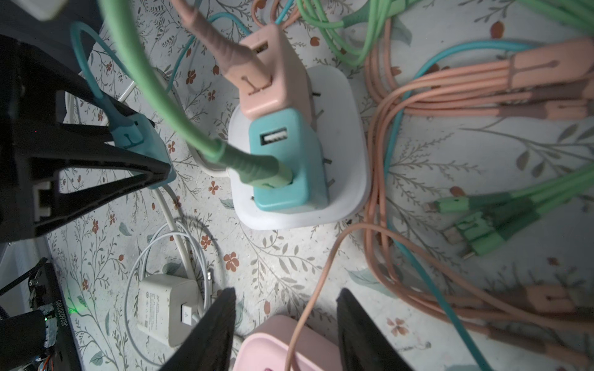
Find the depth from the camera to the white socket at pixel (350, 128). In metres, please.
About 0.122 metres
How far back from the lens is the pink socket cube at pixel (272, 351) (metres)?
About 0.130 metres
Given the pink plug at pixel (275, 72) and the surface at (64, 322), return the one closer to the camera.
The pink plug at pixel (275, 72)
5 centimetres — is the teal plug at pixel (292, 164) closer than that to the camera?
No
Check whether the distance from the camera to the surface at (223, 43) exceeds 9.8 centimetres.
No
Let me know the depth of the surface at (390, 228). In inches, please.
About 5.3 inches
